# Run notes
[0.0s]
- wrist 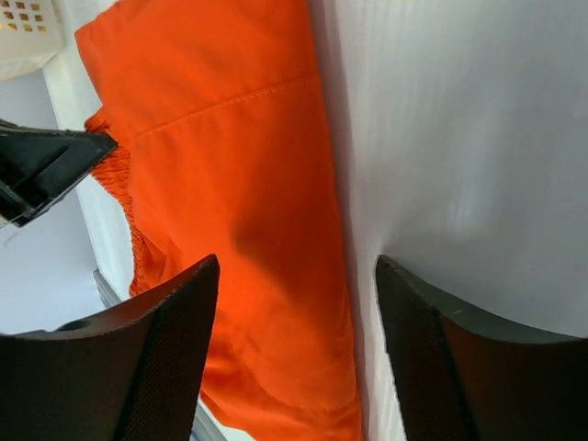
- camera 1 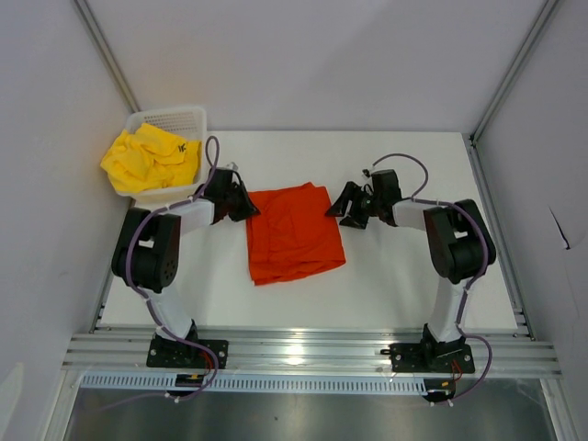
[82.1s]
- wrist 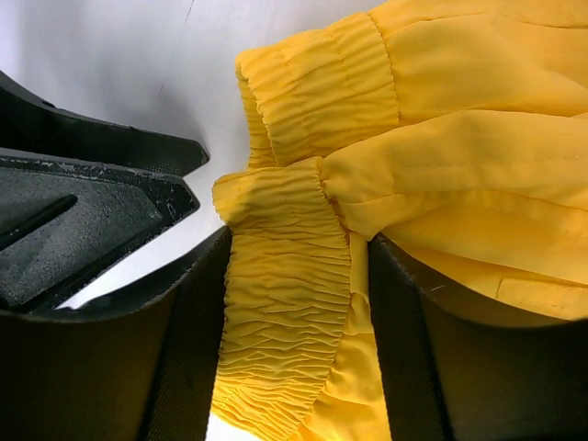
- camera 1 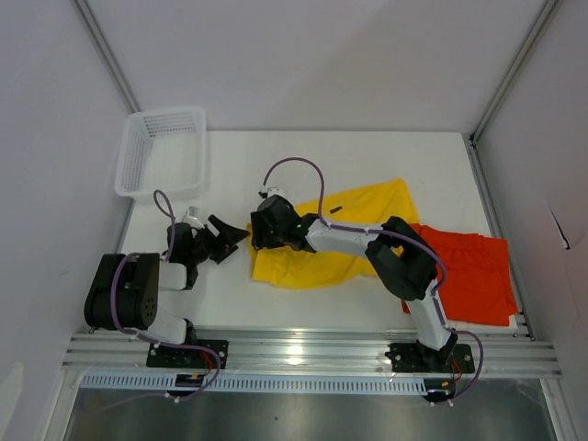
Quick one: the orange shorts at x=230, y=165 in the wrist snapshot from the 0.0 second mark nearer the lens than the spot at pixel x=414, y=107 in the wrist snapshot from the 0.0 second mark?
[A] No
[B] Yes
A
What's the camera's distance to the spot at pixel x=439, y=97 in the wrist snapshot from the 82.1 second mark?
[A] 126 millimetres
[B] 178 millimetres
A
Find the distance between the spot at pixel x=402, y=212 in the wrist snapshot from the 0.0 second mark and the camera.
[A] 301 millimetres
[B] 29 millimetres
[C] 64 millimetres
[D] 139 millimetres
D
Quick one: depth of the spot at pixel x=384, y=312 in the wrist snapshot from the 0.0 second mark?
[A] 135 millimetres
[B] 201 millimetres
A
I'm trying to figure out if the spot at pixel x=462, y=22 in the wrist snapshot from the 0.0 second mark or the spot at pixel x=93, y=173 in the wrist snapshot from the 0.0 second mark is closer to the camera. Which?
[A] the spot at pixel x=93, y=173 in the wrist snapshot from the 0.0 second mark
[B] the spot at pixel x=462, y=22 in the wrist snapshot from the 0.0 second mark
B
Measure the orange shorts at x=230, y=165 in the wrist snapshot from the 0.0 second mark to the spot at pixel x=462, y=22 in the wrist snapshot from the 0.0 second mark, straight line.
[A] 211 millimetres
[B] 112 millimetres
B
